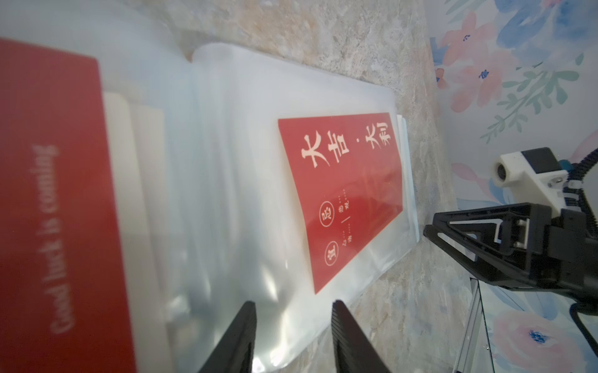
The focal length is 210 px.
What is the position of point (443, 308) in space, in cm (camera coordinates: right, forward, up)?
(22.5, 31.3, -16.7)

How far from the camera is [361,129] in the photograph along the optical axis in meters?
0.164

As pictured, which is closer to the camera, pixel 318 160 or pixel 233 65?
pixel 233 65

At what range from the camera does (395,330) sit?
0.215 metres

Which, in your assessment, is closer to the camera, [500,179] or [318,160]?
[318,160]

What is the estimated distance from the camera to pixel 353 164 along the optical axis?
0.503 ft

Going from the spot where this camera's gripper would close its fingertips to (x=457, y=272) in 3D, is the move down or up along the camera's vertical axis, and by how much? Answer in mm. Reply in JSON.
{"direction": "down", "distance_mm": 87}

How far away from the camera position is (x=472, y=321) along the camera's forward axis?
16.07 inches

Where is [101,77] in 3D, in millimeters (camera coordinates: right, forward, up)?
(-58, 63, 32)

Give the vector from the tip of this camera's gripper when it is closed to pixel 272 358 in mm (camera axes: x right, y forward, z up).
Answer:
(-11, 2, -23)

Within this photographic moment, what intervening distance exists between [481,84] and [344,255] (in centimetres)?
42.9

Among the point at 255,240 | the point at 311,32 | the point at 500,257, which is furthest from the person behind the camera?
the point at 500,257

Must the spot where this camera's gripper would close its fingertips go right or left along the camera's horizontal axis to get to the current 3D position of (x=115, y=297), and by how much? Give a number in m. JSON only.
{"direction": "left", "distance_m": 0.050}

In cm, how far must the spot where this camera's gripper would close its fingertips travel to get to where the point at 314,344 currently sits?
6.7

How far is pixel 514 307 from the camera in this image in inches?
16.88

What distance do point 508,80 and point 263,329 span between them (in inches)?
19.59

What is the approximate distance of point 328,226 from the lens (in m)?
0.129

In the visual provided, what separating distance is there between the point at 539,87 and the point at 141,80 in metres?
0.512

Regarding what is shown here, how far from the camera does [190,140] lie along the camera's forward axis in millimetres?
81

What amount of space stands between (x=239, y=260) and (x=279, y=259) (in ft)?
0.065

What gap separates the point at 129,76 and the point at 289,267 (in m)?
0.095

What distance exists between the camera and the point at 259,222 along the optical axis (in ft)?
0.313

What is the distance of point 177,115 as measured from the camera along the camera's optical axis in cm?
7.8

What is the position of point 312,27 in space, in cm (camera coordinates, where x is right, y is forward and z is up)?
(1.4, 16.4, 12.0)

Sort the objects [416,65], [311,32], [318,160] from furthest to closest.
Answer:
[416,65], [311,32], [318,160]

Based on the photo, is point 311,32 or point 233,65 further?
point 311,32

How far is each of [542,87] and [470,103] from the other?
0.085 m
